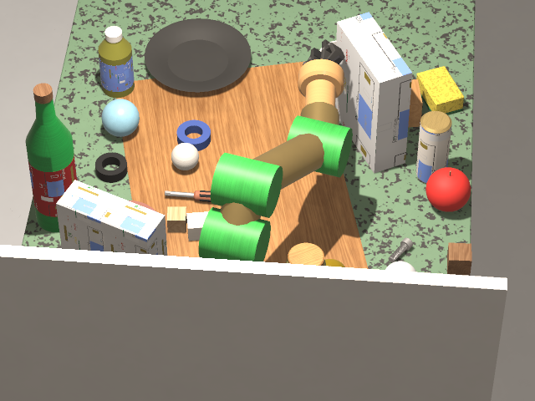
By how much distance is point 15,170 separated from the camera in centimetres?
414.4

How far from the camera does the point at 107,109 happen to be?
3269 millimetres

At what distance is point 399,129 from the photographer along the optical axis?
125.66 inches

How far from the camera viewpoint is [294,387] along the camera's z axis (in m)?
2.56

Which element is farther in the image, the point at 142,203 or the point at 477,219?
the point at 477,219

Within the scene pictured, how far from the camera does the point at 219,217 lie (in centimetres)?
289.7

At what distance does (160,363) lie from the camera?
2.54 m

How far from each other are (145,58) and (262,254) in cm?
63.6

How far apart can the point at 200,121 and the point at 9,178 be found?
0.94 meters

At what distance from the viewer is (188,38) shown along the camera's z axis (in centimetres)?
346.7

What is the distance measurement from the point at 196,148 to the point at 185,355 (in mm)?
808

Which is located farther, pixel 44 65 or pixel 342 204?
pixel 44 65

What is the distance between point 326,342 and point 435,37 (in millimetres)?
1139

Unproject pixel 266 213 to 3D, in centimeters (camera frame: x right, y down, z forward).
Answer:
(-0.2, 2.0, 288.1)

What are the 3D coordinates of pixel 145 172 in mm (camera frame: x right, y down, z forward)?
(-213, -49, 3248)

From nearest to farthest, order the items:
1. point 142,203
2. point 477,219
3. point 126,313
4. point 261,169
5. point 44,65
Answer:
1. point 126,313
2. point 261,169
3. point 142,203
4. point 477,219
5. point 44,65

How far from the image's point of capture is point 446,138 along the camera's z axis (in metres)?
3.15
